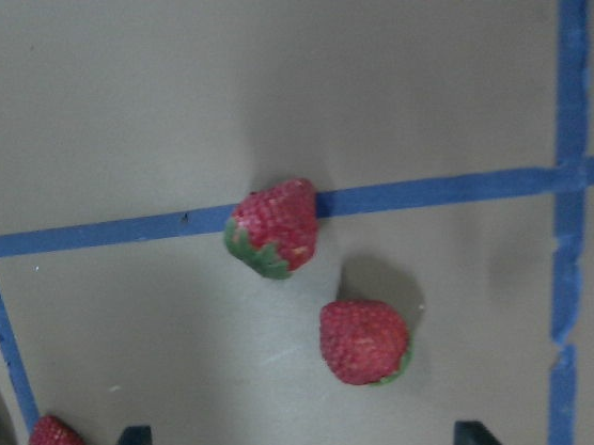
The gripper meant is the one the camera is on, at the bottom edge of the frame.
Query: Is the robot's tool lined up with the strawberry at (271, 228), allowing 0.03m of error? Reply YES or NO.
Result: NO
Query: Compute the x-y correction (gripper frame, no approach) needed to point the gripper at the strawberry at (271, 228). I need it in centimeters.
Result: left 0.9cm, then up 6.7cm
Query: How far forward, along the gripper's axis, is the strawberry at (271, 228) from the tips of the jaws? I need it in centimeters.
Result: 0.8cm
